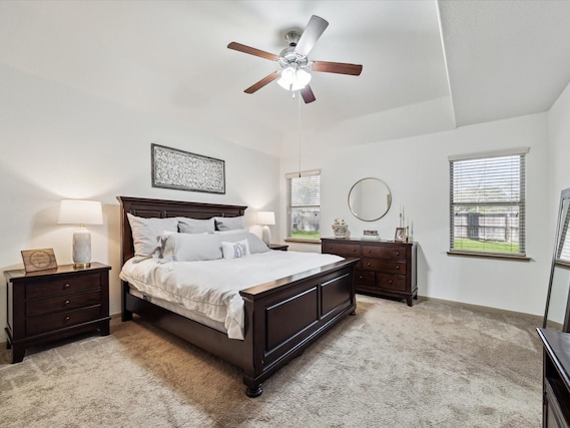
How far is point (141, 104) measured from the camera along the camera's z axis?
3556mm

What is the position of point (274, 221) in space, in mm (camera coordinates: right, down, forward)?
(-189, 138, 5247)

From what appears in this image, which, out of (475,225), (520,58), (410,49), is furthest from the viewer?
(475,225)

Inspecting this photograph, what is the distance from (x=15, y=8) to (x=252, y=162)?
11.2 feet

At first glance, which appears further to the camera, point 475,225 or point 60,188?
point 475,225

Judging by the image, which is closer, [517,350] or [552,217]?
[517,350]

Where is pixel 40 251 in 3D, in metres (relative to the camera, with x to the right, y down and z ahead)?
(-2.39, 0.36, 2.69)

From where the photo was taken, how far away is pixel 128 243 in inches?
132

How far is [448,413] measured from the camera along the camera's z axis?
65.1 inches

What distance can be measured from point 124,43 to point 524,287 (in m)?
5.36

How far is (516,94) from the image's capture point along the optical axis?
275cm

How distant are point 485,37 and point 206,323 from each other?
9.87 feet

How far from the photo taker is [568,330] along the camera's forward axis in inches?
86.1

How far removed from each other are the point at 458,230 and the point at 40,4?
5.19m

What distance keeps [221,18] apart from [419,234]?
372cm

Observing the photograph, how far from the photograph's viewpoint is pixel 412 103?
12.2 ft

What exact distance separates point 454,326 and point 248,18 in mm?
3783

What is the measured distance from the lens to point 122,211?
11.0 ft

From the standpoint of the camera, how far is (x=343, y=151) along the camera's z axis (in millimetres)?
4877

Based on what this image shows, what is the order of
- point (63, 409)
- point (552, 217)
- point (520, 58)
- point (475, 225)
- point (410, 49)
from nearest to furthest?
point (63, 409) → point (520, 58) → point (410, 49) → point (552, 217) → point (475, 225)

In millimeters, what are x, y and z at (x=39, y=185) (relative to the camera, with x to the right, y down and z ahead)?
(-2528, -289, 2838)

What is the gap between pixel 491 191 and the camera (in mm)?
3533

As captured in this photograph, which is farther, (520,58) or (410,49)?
(410,49)
